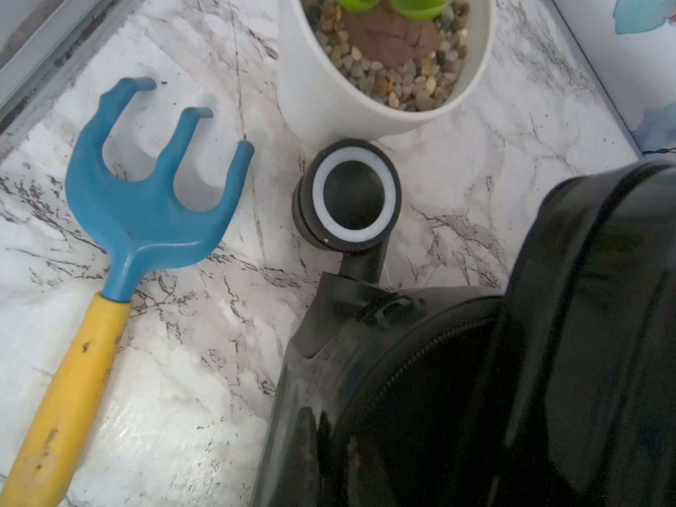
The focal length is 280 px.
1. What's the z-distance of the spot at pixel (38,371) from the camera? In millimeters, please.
Its depth is about 136 millimeters.
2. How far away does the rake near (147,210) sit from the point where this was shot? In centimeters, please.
Around 13.1 centimeters.
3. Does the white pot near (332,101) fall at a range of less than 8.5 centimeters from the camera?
No.
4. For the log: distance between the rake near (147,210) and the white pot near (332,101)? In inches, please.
roughly 3.9 inches
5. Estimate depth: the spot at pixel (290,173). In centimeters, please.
Close to 18.1 centimeters.
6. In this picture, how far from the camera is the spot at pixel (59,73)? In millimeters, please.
It's about 138 millimeters away.
